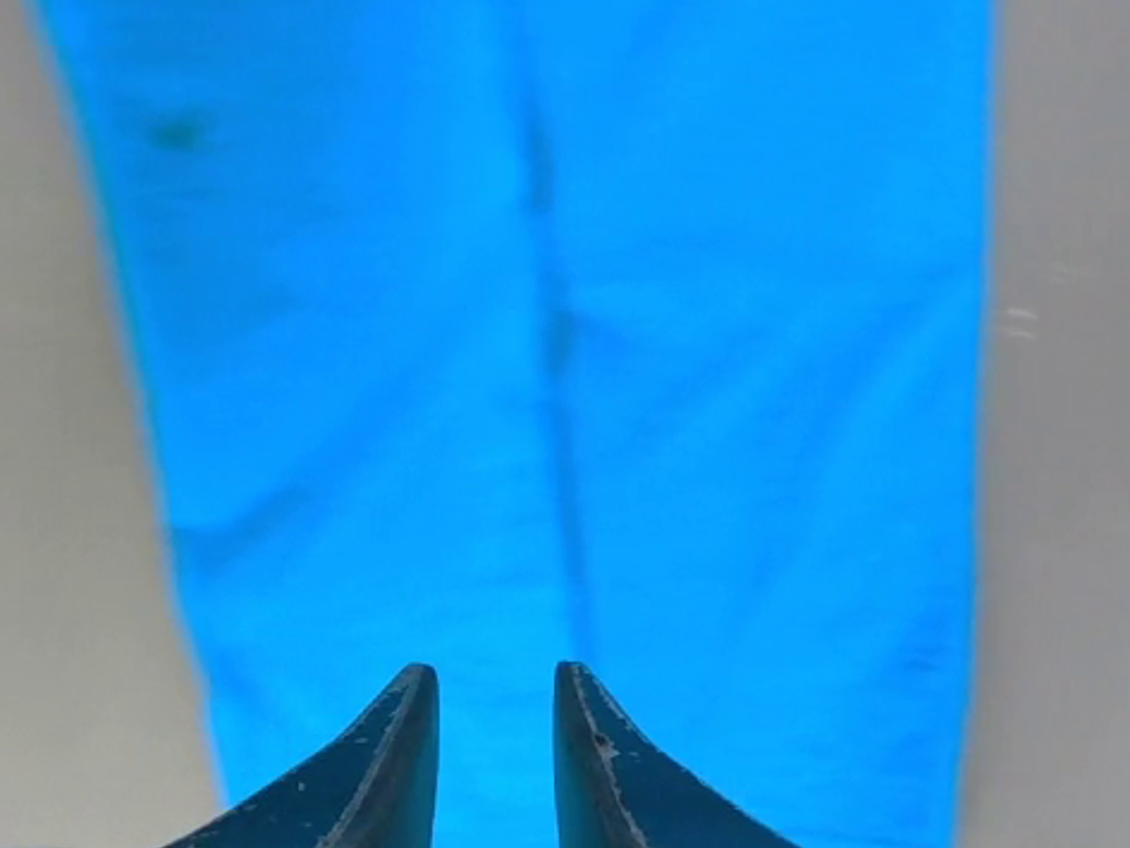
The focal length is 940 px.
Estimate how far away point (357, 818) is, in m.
0.085
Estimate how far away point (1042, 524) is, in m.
0.266
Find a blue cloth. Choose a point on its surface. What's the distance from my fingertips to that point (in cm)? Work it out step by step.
Where the fingertips would meet: at (492, 677), depth ≈ 14.9 cm
Blue cloth: at (555, 292), depth ≈ 25.0 cm
Ahead = object depth - fingertip depth = 25.0 - 14.9 = 10.1 cm
Right of the fingertips ≈ 1.4 cm
Down from the fingertips ≈ -8.9 cm
Distance = √(ahead² + right² + down²) = √(10.1² + 1.4² + (-8.9)²) = 13.5 cm
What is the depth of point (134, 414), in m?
0.263
